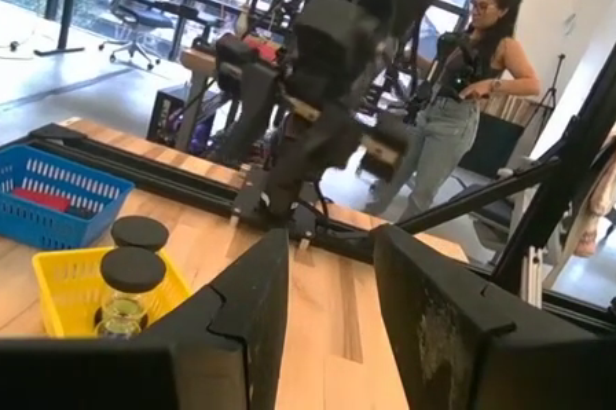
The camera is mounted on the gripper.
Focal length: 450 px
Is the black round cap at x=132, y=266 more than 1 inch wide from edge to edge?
yes

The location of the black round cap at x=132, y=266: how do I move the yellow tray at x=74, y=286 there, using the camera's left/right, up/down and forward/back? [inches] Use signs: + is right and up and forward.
2.9, 1.3, -2.5

